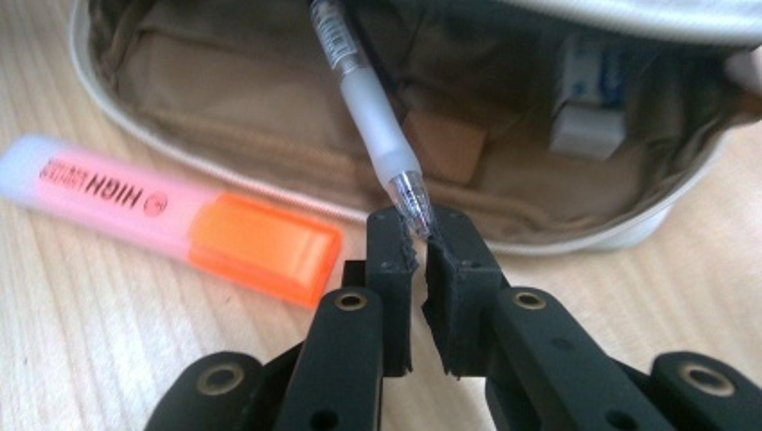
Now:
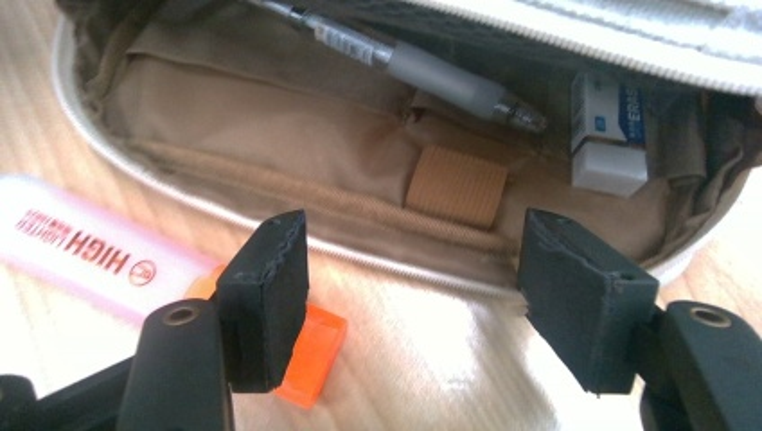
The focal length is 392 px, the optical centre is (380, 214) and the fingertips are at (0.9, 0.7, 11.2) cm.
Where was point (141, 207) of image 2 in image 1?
[149, 166]
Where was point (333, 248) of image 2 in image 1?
[321, 205]
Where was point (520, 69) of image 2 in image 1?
[507, 41]
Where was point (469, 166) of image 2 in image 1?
[450, 129]
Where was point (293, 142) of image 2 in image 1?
[288, 110]
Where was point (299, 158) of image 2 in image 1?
[293, 124]
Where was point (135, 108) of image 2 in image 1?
[144, 79]
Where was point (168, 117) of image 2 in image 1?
[173, 87]
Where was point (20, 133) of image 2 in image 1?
[42, 101]
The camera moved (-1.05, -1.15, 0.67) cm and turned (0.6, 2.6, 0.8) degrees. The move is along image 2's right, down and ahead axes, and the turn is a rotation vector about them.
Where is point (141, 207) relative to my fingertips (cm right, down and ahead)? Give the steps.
Match in image 1: (149, 166)
Lens distortion: small
Corrected for the turn = (149, 166) rotated by (-0.6, -2.6, -0.8) degrees = (124, 172)
Disparity in y = 172 − 207 = -35 px
Pixels from centre = 172 − 214 = -42 px
Depth = (focal length × move down − pixels from centre × move ahead) ÷ disparity = (392 × (-1.15) − (-42) × 0.67) ÷ (-35) = (-450.8 − (-28.14)) ÷ (-35) = -422.66 ÷ (-35) = 12.1 cm
Right of the camera = (x − centre x) × depth ÷ focal length = (141 − 380) × 12.1 ÷ 392 = -7.4 cm
Down from the camera = (y − centre y) × depth ÷ focal length = (207 − 214) × 12.1 ÷ 392 = -0.2 cm
From the fingertips = (right, down, depth) − fingertips = (-7.4, -0.2, 12.1) − (0.9, 0.7, 11.2) = (-8.3, -0.9, 0.9) cm
Between the fingers? no
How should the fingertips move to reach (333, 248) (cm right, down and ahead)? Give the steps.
Match in image 1: (321, 205)
Lens distortion: small
Corrected for the turn = (321, 205) rotated by (-0.6, -2.6, -0.8) degrees = (303, 210)
Disparity in y = 210 − 248 = -38 px
Pixels from centre = 210 − 214 = -4 px
Depth = (focal length × move down − pixels from centre × move ahead) ÷ disparity = (392 × (-1.15) − (-4) × 0.67) ÷ (-38) = (-450.8 − (-2.68)) ÷ (-38) = -448.12 ÷ (-38) = 11.8 cm
Right of the camera = (x − centre x) × depth ÷ focal length = (333 − 380) × 11.8 ÷ 392 = -1.4 cm
Down from the camera = (y − centre y) × depth ÷ focal length = (248 − 214) × 11.8 ÷ 392 = 1.0 cm
From the fingertips = (right, down, depth) − fingertips = (-1.4, 1.0, 11.8) − (0.9, 0.7, 11.2) = (-2.3, 0.3, 0.6) cm
Between the fingers? maybe
